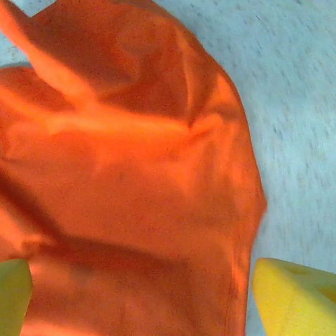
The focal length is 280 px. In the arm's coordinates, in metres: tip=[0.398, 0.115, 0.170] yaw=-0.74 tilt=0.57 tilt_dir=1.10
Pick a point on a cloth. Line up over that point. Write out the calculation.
Cloth: at (122, 175)
Spot straight below the gripper: (168, 224)
Gap right in the image ≈ -0.042 m
Gap up in the image ≈ 0.044 m
Image right, in the arm's axes = (cos(yaw), sin(yaw)) = (cos(-0.74), sin(-0.74)) = (0.738, -0.674)
Image up, in the arm's axes = (-sin(yaw), cos(yaw)) = (0.674, 0.738)
Move = gap right * image right + gap up * image up = -0.042 * (0.738, -0.674) + 0.044 * (0.674, 0.738) = (-0.001, 0.061) m
New position = tip + move = (0.398, 0.115) + (-0.001, 0.061) = (0.397, 0.176) m
Distance to move = sqrt((-0.001)^2 + 0.061^2) = 0.061 m
Lined up before the move (within 0.02 m)? 0.061 >= 0.02, so no
